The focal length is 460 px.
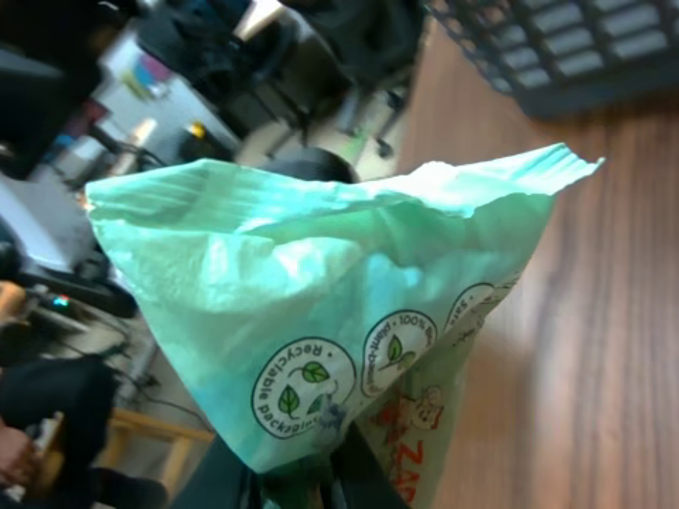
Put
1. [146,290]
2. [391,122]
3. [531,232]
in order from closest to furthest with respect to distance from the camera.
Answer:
[146,290]
[531,232]
[391,122]

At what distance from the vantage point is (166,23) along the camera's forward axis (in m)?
2.111

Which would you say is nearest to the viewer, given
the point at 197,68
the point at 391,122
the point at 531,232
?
the point at 531,232

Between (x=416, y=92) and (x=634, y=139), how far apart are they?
286 mm

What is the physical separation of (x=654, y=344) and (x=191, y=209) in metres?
0.284

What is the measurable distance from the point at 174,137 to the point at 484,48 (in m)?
2.832

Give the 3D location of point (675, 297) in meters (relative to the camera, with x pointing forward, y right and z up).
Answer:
(0.277, 0.188, -0.024)

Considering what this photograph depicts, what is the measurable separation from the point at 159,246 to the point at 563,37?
0.364 metres

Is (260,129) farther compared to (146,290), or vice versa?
(260,129)

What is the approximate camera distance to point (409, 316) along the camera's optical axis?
78mm

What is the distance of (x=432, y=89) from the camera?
566mm

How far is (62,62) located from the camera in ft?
0.680

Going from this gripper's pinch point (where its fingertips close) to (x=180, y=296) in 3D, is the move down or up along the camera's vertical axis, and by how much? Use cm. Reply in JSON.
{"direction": "up", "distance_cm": 2.9}

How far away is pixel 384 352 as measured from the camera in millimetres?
76

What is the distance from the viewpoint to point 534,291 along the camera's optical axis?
1.088 ft

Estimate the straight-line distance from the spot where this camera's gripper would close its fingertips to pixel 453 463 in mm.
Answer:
236

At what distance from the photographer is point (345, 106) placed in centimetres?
223.7

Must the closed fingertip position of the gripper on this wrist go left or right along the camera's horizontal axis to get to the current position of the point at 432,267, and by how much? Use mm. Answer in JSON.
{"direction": "right", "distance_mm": 26}

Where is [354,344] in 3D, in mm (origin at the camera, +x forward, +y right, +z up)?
(72, 2, -14)

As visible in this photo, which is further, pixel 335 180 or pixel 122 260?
pixel 335 180

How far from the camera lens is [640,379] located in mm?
264

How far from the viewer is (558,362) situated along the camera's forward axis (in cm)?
29.3

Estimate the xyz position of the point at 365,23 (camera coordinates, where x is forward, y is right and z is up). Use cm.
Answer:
(161.8, 8.8, 81.2)

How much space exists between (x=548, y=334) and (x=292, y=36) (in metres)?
2.196

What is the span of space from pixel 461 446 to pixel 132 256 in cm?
28.3

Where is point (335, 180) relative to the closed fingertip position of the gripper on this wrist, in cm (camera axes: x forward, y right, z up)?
(21.0, 0.7, 8.4)

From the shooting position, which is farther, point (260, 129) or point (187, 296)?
point (260, 129)
